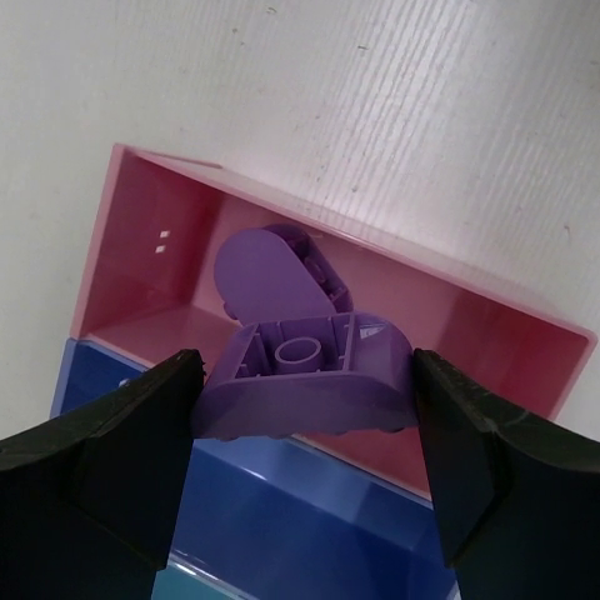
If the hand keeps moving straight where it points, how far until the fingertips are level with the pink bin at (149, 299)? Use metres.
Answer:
0.058 m
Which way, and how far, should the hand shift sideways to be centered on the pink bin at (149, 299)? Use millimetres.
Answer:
71 mm to the left
